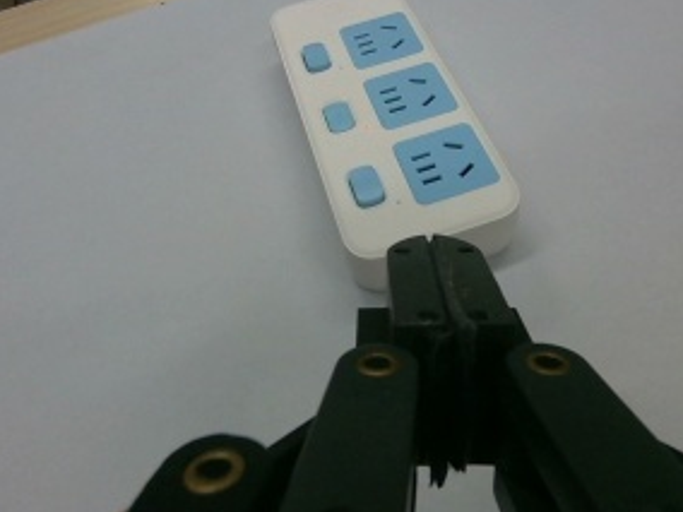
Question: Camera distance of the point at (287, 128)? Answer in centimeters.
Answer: 27.2 centimeters.

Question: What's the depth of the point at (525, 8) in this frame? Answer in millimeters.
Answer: 295 millimeters.

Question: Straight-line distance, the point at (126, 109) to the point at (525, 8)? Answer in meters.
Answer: 0.236 meters.

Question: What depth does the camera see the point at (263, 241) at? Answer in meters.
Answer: 0.237 meters.

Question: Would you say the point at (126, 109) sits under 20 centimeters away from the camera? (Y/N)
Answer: N.

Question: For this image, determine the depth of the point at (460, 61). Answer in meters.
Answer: 0.279 meters.

